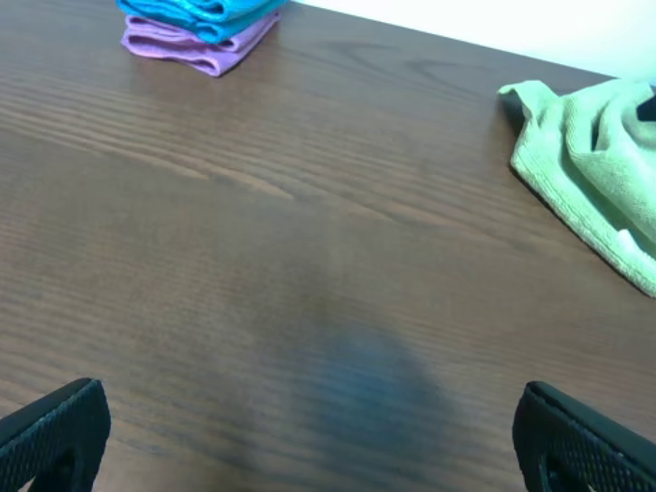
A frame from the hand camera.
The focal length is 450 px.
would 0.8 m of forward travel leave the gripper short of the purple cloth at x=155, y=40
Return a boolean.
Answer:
false
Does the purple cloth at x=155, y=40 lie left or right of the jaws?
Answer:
Aligning the TCP with the purple cloth at x=155, y=40 requires a shift to the left.
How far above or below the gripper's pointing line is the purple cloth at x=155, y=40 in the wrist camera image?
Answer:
The gripper's vertical error to the purple cloth at x=155, y=40, expressed in its own frame, is 0.064 m up.
